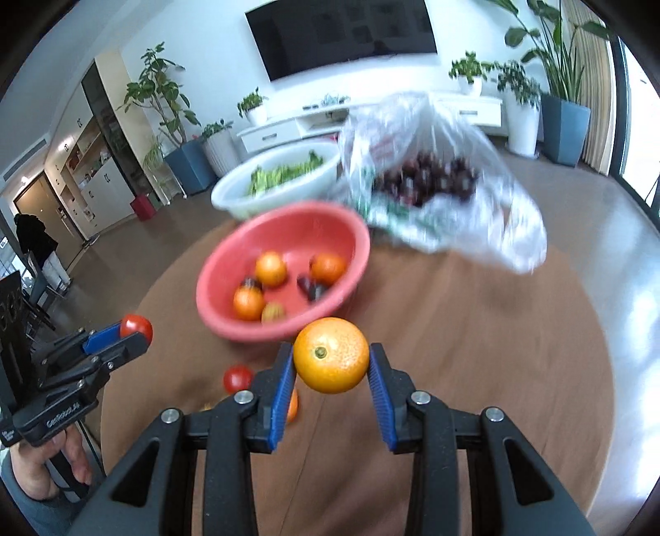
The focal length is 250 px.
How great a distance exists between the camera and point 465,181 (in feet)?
0.880

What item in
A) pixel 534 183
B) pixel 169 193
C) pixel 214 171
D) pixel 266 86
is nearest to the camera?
pixel 534 183

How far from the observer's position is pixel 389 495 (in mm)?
136

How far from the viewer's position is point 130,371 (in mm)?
276

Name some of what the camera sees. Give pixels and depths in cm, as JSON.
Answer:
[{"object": "brown tablecloth", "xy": [473, 349], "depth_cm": 19.7}, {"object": "tomato", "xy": [237, 379], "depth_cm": 20.9}]

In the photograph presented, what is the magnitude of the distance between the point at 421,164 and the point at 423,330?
9.59 inches

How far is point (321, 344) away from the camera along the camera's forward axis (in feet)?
0.345

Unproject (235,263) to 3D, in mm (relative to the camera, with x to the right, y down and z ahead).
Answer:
(-123, -29, 308)

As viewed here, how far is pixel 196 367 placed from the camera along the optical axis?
0.839ft

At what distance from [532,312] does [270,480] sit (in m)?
0.294

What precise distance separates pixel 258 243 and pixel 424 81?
2.035 m

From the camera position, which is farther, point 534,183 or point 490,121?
point 490,121

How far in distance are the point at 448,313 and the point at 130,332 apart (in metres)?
0.287

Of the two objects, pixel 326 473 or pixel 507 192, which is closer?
pixel 326 473

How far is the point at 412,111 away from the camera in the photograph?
0.883 ft

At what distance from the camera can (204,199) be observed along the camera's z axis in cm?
202.3

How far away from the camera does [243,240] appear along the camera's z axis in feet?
1.035

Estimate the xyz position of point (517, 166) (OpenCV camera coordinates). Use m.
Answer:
(1.267, -0.815, 1.227)
